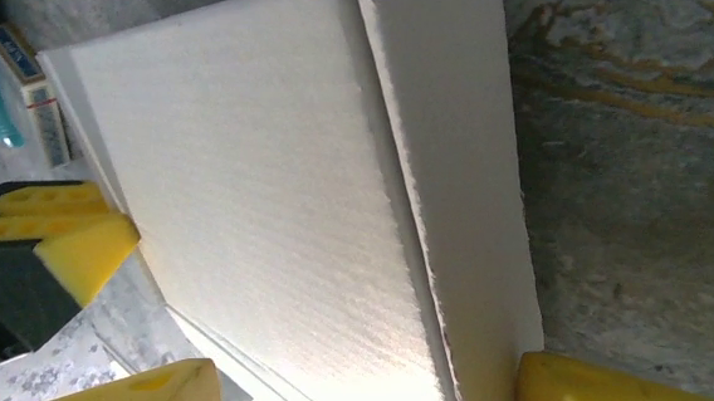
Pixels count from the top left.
Input: Would a person facing the camera need to reach to their left to get the box located at x=27, y=92?
Output: no
Input: If you stood in front of the camera looking at it, would the box located at x=27, y=92 be on your right?
Output: yes
